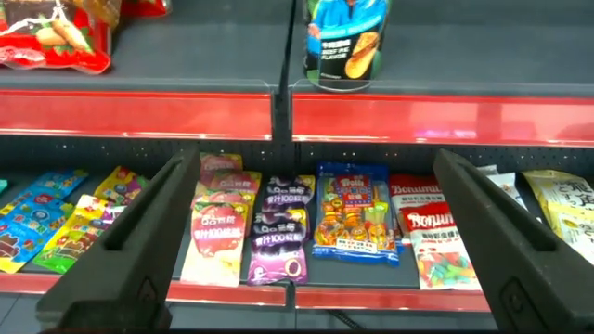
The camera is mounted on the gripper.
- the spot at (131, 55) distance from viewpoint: 306 mm
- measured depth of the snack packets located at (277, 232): 621 mm
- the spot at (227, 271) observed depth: 573 mm
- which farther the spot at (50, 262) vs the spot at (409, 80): the spot at (50, 262)
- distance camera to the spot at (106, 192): 695 mm
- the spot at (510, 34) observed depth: 328 mm
